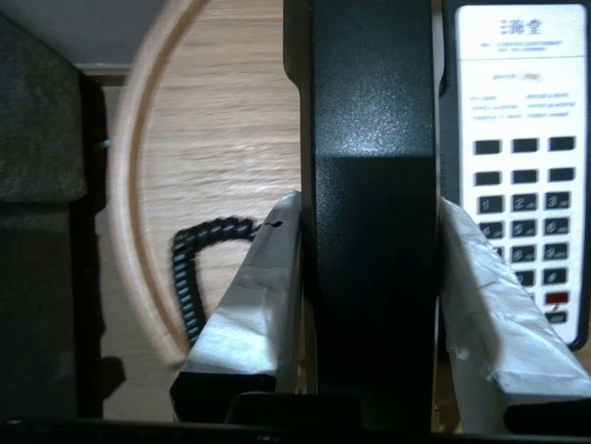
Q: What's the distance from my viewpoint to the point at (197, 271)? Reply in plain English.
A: 27.1 centimeters or so.
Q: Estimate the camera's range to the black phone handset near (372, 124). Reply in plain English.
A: It's 11.0 centimeters away.
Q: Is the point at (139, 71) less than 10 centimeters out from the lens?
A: nope
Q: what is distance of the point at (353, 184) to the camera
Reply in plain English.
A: 11.2 centimeters or so.
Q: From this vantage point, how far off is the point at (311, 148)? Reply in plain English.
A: It's roughly 11.3 centimeters from the lens.
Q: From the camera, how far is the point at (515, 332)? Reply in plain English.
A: About 7.8 centimeters.
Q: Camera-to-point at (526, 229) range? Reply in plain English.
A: That's 21.9 centimeters.
